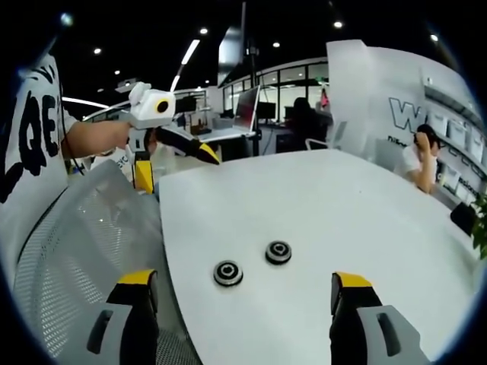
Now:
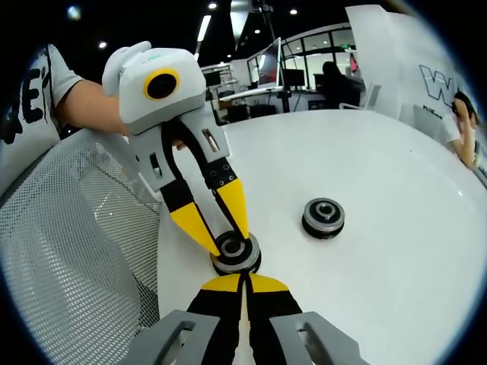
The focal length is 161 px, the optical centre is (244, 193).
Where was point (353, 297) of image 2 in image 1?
[298, 297]
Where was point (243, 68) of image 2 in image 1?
[218, 96]
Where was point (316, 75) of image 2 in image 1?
[287, 108]
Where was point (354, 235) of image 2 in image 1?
[298, 263]
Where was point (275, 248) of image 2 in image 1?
[249, 271]
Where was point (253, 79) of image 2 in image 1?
[226, 107]
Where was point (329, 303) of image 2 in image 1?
[283, 300]
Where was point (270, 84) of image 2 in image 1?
[245, 127]
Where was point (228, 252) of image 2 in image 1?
[224, 272]
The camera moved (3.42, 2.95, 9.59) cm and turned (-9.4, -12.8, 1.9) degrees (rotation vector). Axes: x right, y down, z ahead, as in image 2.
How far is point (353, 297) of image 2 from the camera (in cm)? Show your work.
Same point in image 1: (298, 297)
Lens distortion: too large to triangulate
Depth by eye ≈ 8.5 cm
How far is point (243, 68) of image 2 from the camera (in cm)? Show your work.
Same point in image 1: (218, 96)
Lens distortion: too large to triangulate
Depth by eye ≈ 364.4 cm
